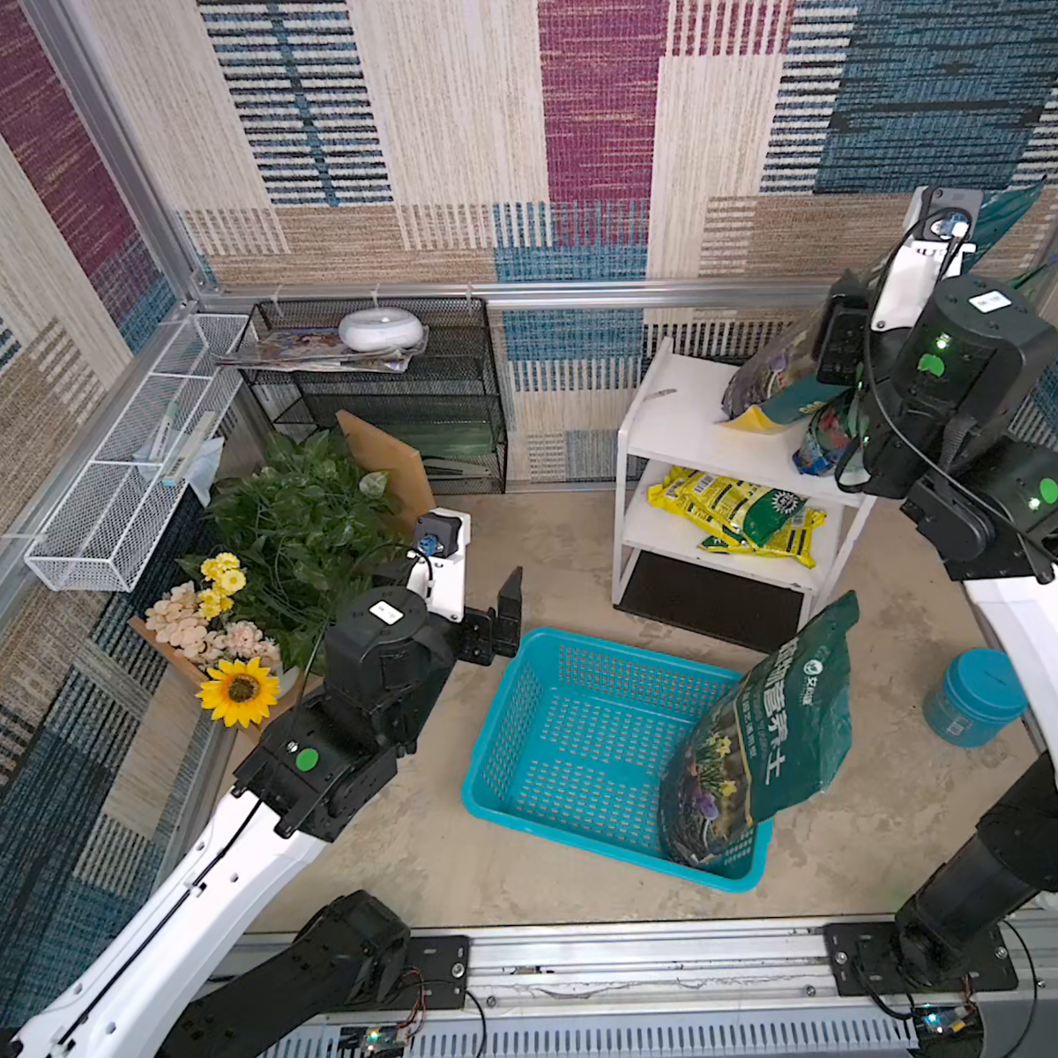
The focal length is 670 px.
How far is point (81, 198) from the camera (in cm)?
75.7
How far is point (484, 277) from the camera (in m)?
0.950
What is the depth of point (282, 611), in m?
0.811
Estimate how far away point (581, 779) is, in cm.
89.5
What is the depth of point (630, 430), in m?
0.780
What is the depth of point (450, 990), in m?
0.736
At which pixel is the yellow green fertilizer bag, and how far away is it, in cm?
(718, 503), 88.6 cm
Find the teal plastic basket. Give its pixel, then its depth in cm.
(573, 737), 92.8 cm
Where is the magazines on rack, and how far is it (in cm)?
(311, 349), 91.5 cm
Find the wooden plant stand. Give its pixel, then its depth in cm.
(402, 464), 87.7 cm
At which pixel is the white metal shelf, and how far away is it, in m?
(717, 526), 0.891 m
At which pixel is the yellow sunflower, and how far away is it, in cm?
(237, 693), 71.2 cm
